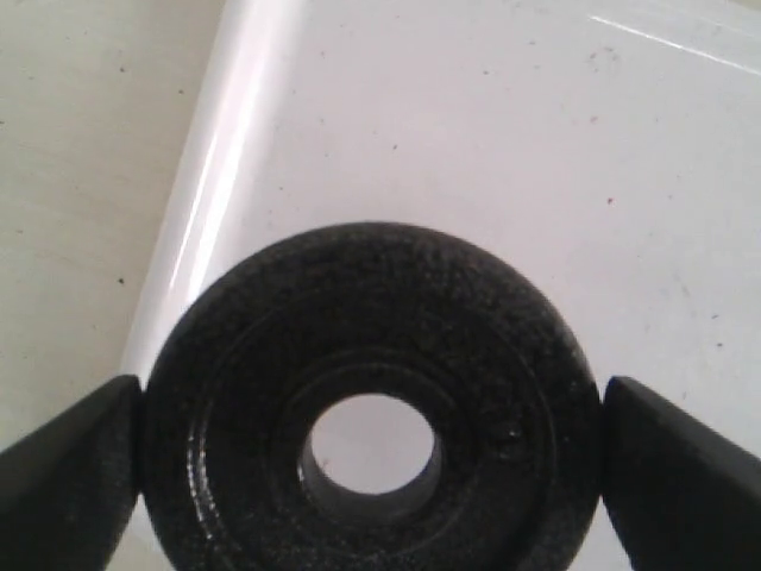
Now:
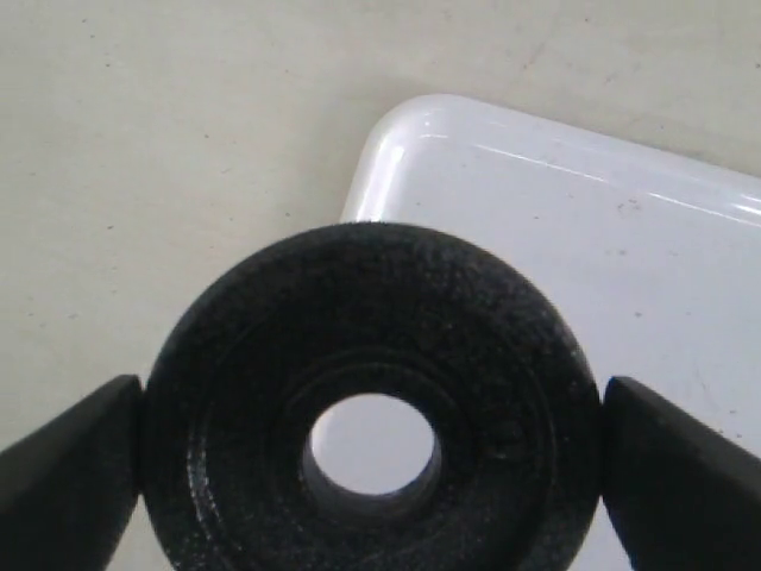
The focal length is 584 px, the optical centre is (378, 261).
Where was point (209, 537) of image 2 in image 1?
moved
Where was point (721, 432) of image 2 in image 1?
[706, 343]
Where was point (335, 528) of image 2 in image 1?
moved
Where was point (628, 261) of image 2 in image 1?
[602, 130]
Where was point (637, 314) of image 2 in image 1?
[612, 201]
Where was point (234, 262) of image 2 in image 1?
[41, 143]
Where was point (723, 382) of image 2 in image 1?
[710, 282]
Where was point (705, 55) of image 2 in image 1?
out of view
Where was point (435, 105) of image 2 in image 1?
out of view
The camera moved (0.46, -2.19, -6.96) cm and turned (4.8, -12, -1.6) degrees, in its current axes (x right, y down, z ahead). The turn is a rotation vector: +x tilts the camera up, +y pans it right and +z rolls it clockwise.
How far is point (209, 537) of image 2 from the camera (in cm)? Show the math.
Match in image 1: it moved, so can't triangulate
Depth ≈ 10.4 cm
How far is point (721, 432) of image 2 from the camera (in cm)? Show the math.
Match in image 1: (706, 343)
Lens distortion: small
Without the rotation = (706, 343) rotated by (-4.8, 12, 1.6) degrees = (896, 424)
Parallax in x = 896 − 721 = 175 px
Pixels from centre = 896 − 378 = 518 px
Depth = (focal length × move right − pixels from centre × move ahead) / parallax = (584 × 0.46 − 518 × (-6.96)) / 175 = (268.64 − (-3605.28)) / 175 = 3873.92 / 175 = 22.1 cm
